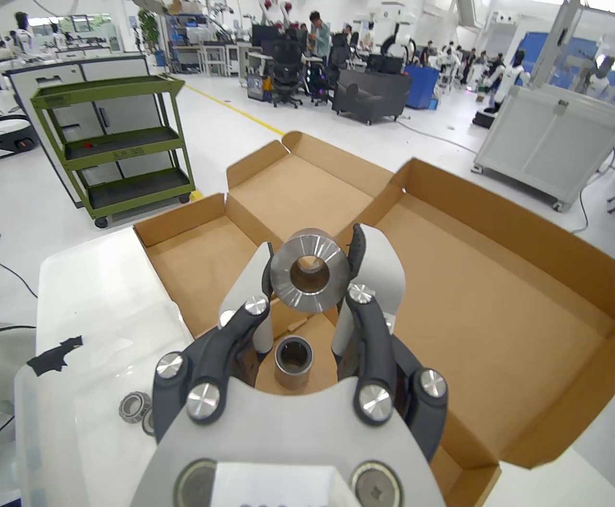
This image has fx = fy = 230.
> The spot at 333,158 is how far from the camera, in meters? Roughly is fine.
0.52 meters
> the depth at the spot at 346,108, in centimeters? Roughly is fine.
291 centimeters
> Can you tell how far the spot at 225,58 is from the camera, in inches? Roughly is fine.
168 inches
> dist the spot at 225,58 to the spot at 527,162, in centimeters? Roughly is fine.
508 centimeters
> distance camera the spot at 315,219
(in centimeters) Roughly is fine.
46 centimeters
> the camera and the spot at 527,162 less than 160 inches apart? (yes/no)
yes
